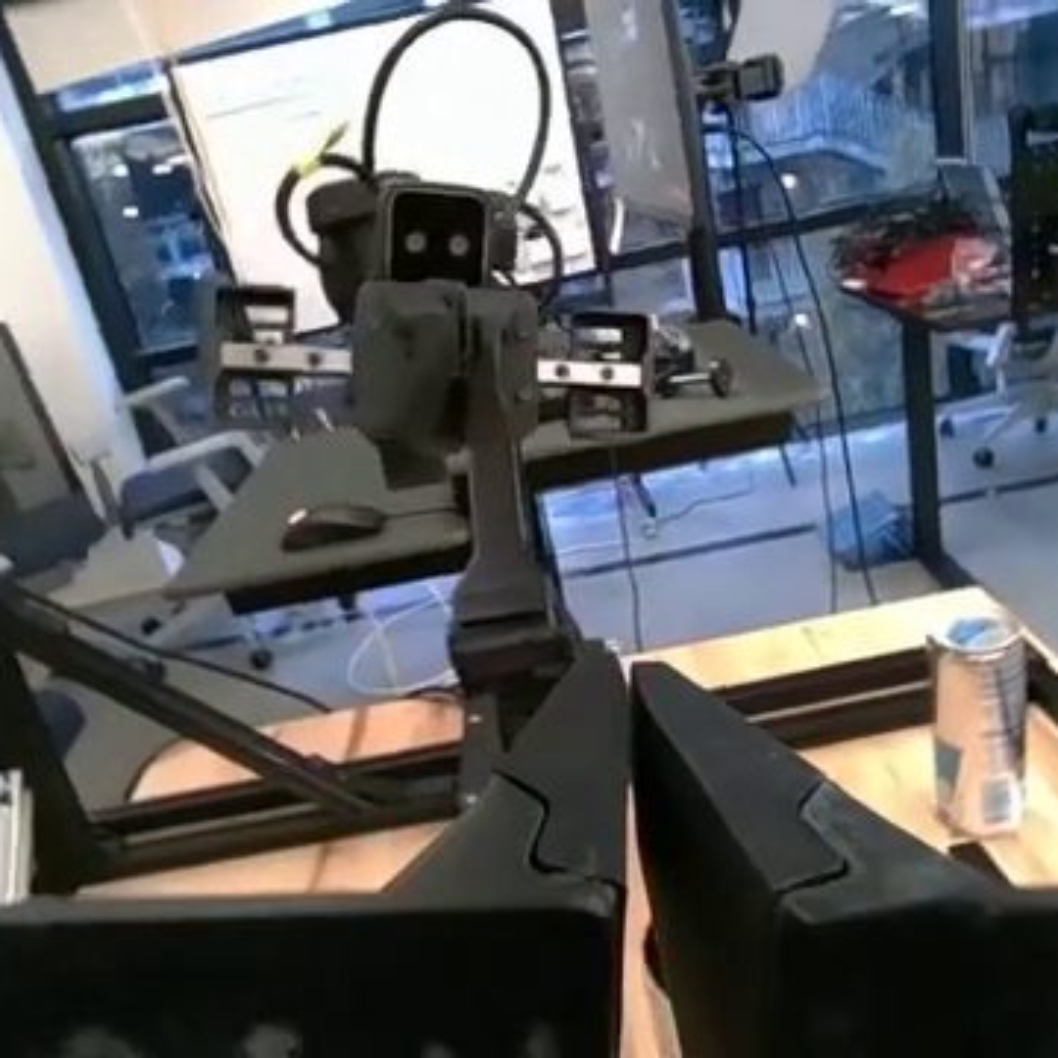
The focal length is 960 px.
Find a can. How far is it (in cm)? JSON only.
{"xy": [980, 650], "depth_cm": 54.2}
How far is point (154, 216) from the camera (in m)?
3.482
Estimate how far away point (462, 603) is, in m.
0.664
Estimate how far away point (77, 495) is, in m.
3.076
